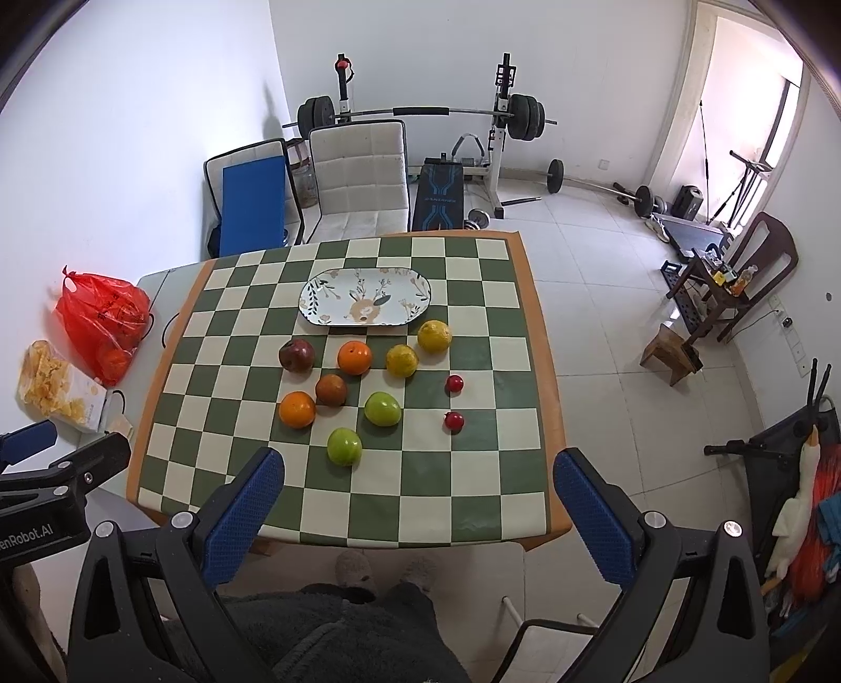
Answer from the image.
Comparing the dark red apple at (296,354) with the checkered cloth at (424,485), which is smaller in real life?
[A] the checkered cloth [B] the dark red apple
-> B
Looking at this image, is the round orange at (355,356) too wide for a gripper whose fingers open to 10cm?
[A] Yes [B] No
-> B
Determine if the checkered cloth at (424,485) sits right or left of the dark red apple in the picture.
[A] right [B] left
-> A
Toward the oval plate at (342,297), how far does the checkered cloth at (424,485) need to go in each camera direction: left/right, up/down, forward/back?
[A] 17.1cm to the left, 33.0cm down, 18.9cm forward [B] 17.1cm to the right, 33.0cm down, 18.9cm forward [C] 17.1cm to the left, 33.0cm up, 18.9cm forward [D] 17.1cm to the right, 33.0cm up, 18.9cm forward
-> C
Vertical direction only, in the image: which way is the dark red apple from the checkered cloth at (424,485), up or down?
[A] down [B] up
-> B
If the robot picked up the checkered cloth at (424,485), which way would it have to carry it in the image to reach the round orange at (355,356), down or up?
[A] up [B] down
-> A
